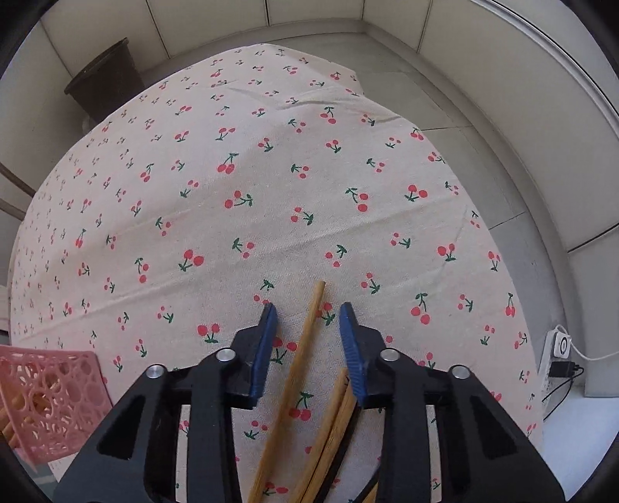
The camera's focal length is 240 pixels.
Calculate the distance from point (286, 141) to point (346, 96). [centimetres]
7.4 centimetres
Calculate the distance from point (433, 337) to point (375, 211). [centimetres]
8.4 centimetres
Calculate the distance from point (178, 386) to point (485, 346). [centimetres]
16.7 centimetres
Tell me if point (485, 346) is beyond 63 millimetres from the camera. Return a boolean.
true
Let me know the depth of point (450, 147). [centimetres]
48.7 centimetres
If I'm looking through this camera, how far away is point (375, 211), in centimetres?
14.3 centimetres
